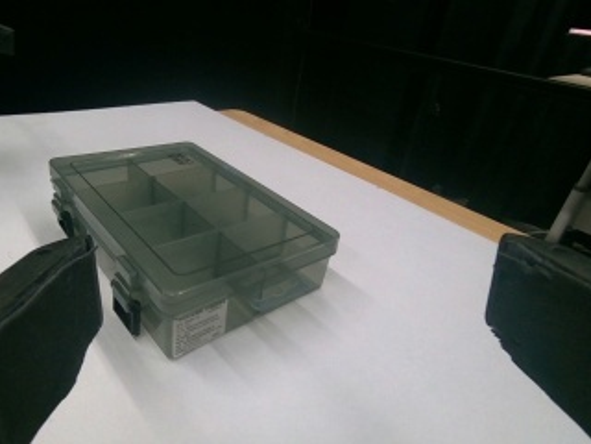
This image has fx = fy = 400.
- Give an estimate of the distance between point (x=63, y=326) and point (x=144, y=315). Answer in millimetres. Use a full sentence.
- distance from point (x=63, y=326) to point (x=144, y=315) is roughly 164 mm
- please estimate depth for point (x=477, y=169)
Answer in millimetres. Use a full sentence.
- The camera sees point (x=477, y=169) at a depth of 2026 mm.
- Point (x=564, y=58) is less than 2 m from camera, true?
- yes
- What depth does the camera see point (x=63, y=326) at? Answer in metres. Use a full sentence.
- The distance between the lens and point (x=63, y=326) is 0.067 m.
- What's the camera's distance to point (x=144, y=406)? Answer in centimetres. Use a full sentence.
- From the viewpoint of this photo, point (x=144, y=406) is 19.2 cm away.
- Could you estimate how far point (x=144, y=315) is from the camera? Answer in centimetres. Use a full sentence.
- In this image, the depth of point (x=144, y=315) is roughly 22.1 cm.
